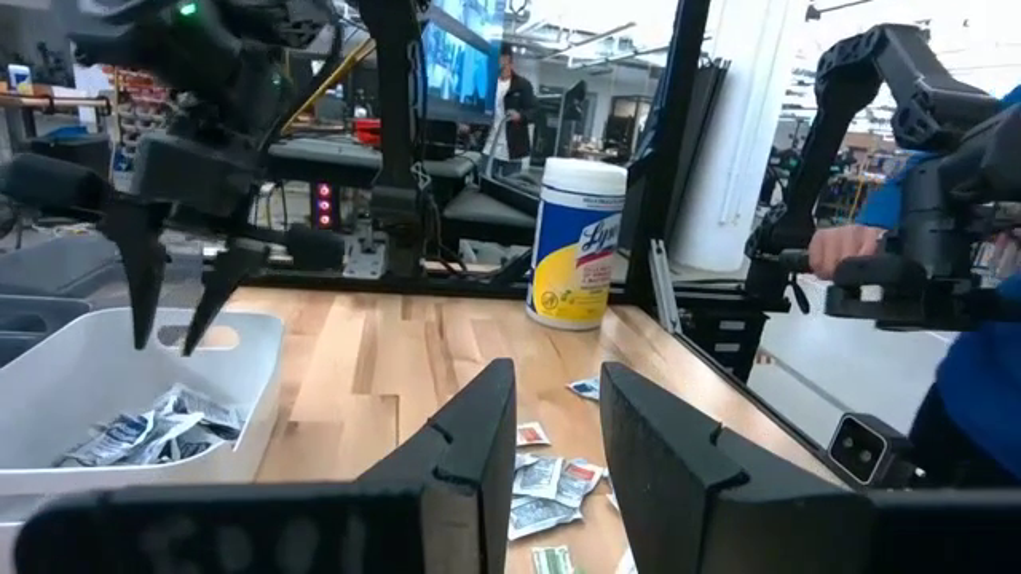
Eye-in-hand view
Operator: Find the true width of the white round lidded tub at (578, 239). (in inches) Just the number.
Robot: 3.8
Operator: Estimate the physical length of the white round lidded tub at (578, 239) from the picture. (in inches) Just the number.
Robot: 8.0
Operator: From the camera, how far is the white round lidded tub at (578, 239) (inches)? Just the number.
Robot: 24.1
